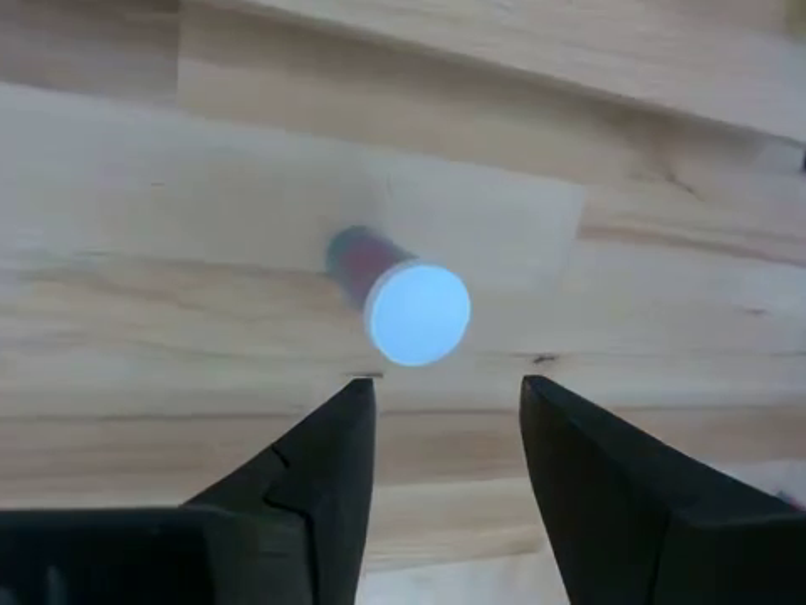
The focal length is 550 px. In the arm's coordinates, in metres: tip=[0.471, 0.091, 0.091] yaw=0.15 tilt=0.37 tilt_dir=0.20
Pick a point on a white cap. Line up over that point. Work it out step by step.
White cap: at (417, 311)
Spot straight below the gripper: (399, 352)
Offset right in the picture ≈ 0.006 m
Offset up in the picture ≈ 0.010 m
Picture right, in the arm's axes = (cos(yaw), sin(yaw)) = (cos(0.15), sin(0.15)) = (0.989, 0.149)
Picture up, in the arm's axes = (-sin(yaw), cos(yaw)) = (-0.149, 0.989)
Move = offset right · picture right + offset up · picture up = 0.006 · (0.989, 0.149) + 0.010 · (-0.149, 0.989) = (0.004, 0.011) m
Target = tip + move = (0.471, 0.091) + (0.004, 0.011) = (0.475, 0.102) m
Distance to move = √(0.004² + 0.011²) = 0.012 m
Lined up before the move (within 0.02 m)? 0.012 < 0.02, so yes
